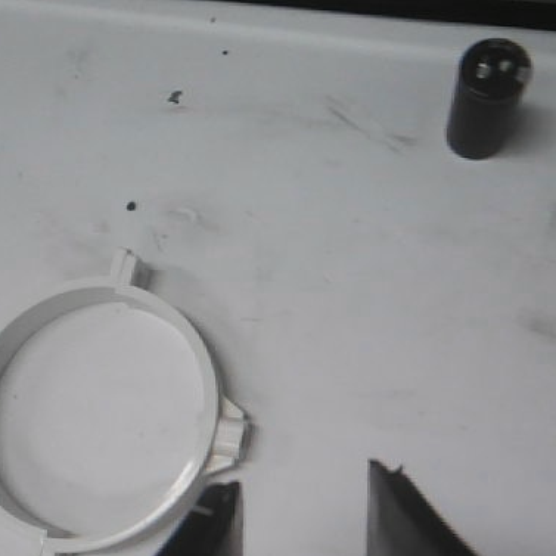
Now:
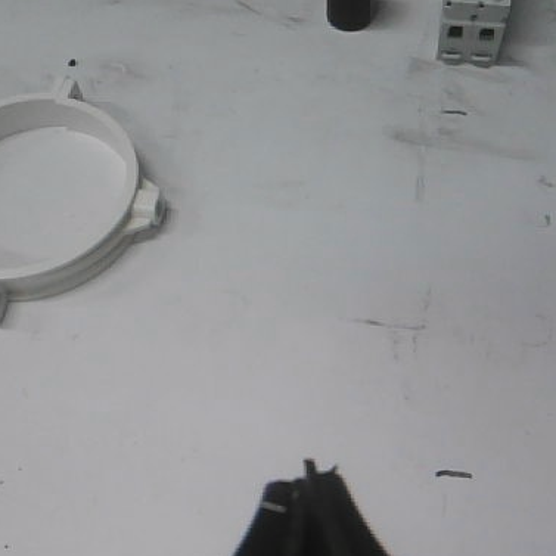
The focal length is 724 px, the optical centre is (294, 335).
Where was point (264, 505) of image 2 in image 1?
on the gripper
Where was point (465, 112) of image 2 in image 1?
out of view
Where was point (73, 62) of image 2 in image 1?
[132, 205]
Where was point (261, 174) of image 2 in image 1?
[365, 379]
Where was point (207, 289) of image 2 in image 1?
[303, 547]
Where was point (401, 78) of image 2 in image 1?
[541, 235]
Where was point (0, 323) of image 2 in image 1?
out of view
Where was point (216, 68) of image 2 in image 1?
[305, 215]
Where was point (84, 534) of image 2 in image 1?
out of view
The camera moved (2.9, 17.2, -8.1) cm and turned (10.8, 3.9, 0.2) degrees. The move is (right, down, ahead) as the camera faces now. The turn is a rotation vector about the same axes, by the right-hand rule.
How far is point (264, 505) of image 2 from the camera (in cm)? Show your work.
Same point in image 1: it moves with the camera, so can't triangulate
Estimated depth ≈ 10.1 cm
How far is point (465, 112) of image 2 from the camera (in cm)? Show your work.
Same point in image 1: out of view, so can't triangulate
Estimated depth ≈ 42.2 cm
